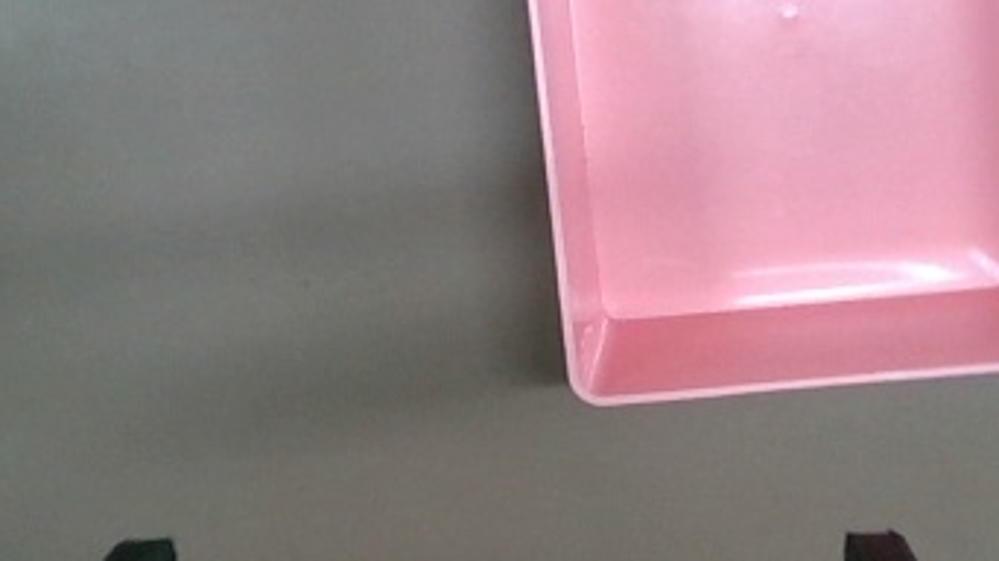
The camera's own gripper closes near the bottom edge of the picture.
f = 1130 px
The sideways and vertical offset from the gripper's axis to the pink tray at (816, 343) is 12.1 centimetres to the right and 7.7 centimetres down.
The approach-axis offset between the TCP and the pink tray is 36.1 centimetres.
